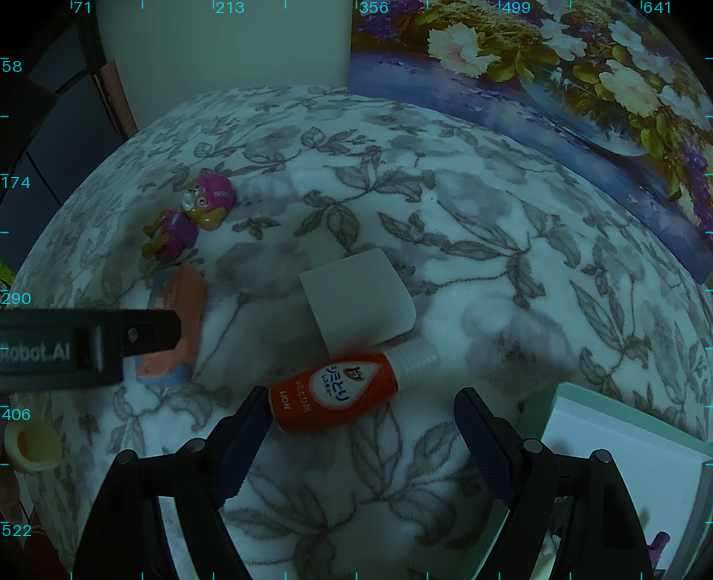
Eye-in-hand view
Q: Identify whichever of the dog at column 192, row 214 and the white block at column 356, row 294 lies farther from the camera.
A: Between the dog at column 192, row 214 and the white block at column 356, row 294, the more distant from the lens is the dog.
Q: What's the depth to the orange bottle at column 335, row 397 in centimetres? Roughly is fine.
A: The distance between the camera and the orange bottle at column 335, row 397 comes out to 10 cm.
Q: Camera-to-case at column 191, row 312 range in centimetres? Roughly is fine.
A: The case at column 191, row 312 is at a depth of 13 cm.
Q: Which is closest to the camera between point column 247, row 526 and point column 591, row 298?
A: Measured from the camera, the closer of point column 247, row 526 and point column 591, row 298 is point column 247, row 526.
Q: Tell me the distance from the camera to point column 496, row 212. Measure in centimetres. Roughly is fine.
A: The distance from the camera to point column 496, row 212 is 17 cm.
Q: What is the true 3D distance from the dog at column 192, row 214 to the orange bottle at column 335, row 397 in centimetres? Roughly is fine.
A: The distance of the dog at column 192, row 214 from the orange bottle at column 335, row 397 is about 16 cm.
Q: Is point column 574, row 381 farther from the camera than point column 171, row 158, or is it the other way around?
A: Between point column 574, row 381 and point column 171, row 158, the object deeper in the scene is point column 171, row 158.
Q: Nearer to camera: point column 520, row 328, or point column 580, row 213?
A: Of point column 520, row 328 and point column 580, row 213, the one in front from the camera's view is point column 520, row 328.
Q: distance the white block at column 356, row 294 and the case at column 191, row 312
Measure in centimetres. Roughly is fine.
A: Straight-line distance, the white block at column 356, row 294 to the case at column 191, row 312: 9 cm.
